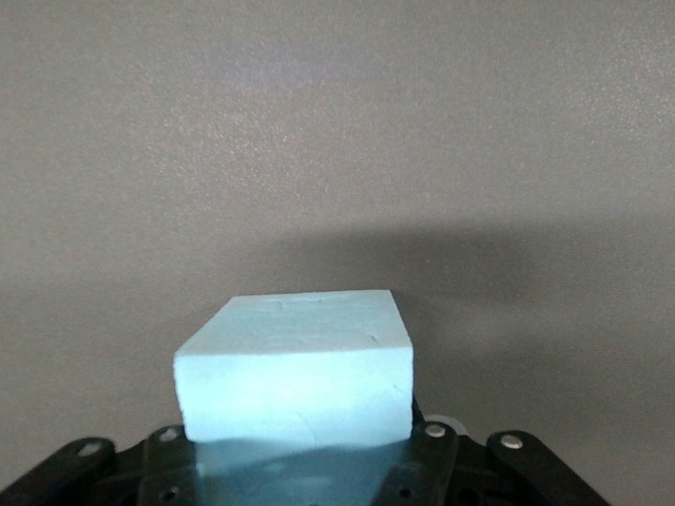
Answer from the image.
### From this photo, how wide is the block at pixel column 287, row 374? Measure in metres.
Maybe 0.060 m.

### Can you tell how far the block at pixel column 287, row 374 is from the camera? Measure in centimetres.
About 10.3 cm from the camera.

